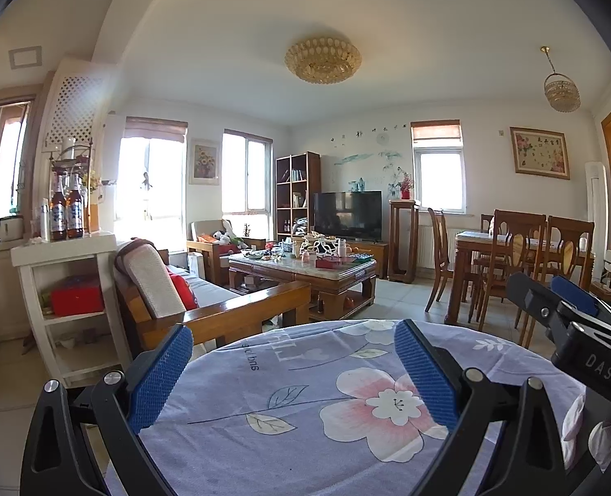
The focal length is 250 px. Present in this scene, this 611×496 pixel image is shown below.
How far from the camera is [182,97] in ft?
9.09

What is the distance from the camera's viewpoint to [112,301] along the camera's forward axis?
72.5cm

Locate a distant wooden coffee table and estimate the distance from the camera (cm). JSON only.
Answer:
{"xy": [303, 268], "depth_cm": 204.3}

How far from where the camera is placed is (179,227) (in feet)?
10.30

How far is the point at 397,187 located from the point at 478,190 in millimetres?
1224

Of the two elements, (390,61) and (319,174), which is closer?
(390,61)

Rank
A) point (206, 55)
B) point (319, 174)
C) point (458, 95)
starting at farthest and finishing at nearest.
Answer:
1. point (319, 174)
2. point (458, 95)
3. point (206, 55)

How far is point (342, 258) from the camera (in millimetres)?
2174

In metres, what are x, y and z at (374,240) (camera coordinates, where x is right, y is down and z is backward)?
(0.986, -0.107, -3.509)

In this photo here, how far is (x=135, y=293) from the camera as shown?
706mm

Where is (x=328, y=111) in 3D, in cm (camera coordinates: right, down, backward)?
(40.6, -229.8, -379.6)

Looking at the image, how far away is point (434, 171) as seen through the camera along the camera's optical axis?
3.21m

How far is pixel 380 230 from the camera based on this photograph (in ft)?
11.37

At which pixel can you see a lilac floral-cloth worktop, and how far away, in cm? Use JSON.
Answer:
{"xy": [299, 439], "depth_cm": 18.1}

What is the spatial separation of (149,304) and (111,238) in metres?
0.28

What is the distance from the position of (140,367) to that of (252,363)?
0.26m

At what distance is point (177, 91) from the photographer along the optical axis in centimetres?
256.6

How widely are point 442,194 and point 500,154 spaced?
1.11 metres
